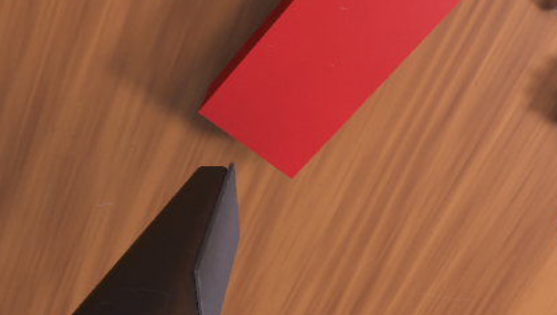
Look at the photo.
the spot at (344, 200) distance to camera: 25.2 cm
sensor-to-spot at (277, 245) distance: 26.4 cm
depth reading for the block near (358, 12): 19.3 cm
